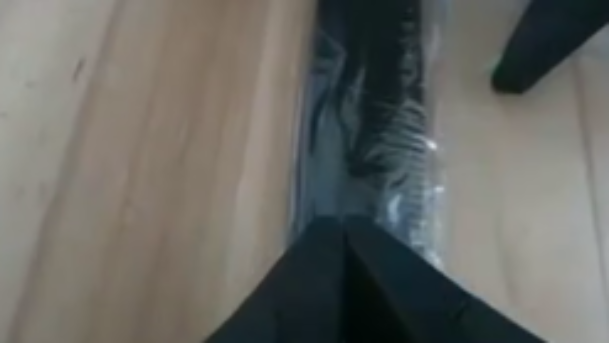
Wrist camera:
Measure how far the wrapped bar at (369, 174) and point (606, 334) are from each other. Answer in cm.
6.4 centimetres
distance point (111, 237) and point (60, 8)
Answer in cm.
5.2 centimetres
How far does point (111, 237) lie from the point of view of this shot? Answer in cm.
11.6 centimetres
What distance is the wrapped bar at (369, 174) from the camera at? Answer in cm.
13.7 centimetres
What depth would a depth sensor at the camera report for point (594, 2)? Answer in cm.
15.5 centimetres
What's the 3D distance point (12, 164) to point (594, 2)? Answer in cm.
13.7 centimetres
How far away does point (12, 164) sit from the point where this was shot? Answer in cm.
11.5 centimetres
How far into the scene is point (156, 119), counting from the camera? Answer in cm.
12.9 centimetres
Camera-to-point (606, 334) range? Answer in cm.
14.5 centimetres
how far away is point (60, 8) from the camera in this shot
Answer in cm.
13.2 centimetres
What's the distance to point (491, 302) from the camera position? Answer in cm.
13.8 centimetres
